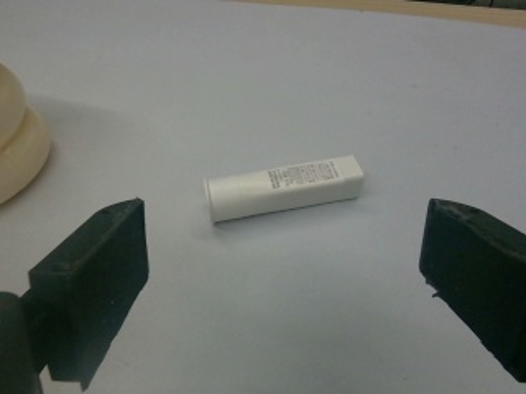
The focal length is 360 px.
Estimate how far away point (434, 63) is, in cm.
29.5
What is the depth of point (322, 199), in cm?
20.1
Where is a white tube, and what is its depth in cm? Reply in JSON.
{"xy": [318, 183], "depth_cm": 19.3}
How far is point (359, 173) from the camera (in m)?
0.20
